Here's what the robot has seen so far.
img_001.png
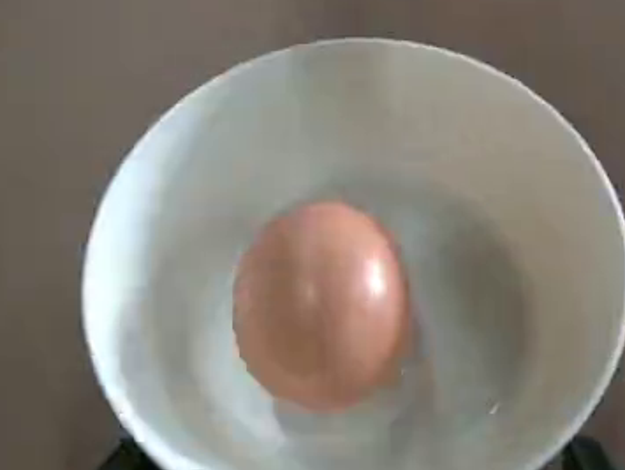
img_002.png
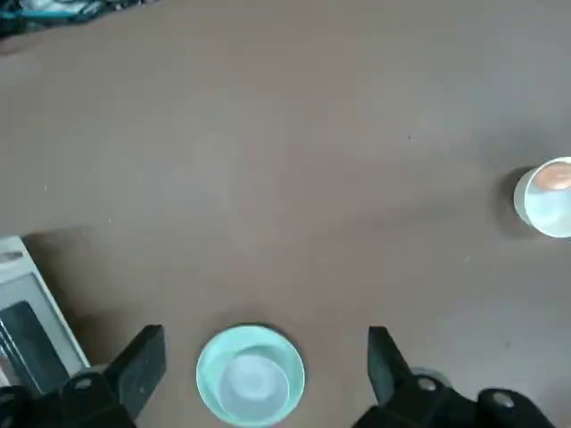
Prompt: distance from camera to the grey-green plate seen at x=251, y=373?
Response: The grey-green plate seen at x=251, y=373 has a depth from the camera of 595 millimeters.

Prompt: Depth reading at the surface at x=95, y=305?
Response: As far as I can tell, the surface at x=95, y=305 is 603 millimeters from the camera.

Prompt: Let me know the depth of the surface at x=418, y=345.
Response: The range from the camera to the surface at x=418, y=345 is 598 millimeters.

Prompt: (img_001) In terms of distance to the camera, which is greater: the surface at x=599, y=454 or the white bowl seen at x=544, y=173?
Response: For the surface at x=599, y=454 versus the white bowl seen at x=544, y=173, the deeper object is the white bowl seen at x=544, y=173.

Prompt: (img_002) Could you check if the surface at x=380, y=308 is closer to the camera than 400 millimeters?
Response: Nope.

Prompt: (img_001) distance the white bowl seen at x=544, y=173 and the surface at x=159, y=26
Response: The segment joining the white bowl seen at x=544, y=173 and the surface at x=159, y=26 has a length of 150 millimeters.

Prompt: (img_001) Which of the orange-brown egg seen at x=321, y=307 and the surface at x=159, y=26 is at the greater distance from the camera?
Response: When the orange-brown egg seen at x=321, y=307 and the surface at x=159, y=26 are compared by camera distance, the farther is the surface at x=159, y=26.

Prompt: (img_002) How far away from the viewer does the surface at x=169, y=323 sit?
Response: The camera sees the surface at x=169, y=323 at a depth of 604 millimeters.

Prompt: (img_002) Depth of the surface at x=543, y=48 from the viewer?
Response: Relative to the camera, the surface at x=543, y=48 sits at a depth of 535 millimeters.

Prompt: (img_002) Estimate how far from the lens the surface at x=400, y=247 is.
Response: From the lens, the surface at x=400, y=247 is about 578 millimeters away.

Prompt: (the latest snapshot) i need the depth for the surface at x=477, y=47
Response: The depth of the surface at x=477, y=47 is 537 millimeters.

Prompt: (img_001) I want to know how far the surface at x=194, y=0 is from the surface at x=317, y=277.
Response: Going straight from the surface at x=194, y=0 to the surface at x=317, y=277 covers 143 millimeters.

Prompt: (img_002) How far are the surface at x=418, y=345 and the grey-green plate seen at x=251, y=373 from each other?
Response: The distance separating the surface at x=418, y=345 and the grey-green plate seen at x=251, y=373 is roughly 295 millimeters.

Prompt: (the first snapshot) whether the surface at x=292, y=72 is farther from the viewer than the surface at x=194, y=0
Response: Nope.

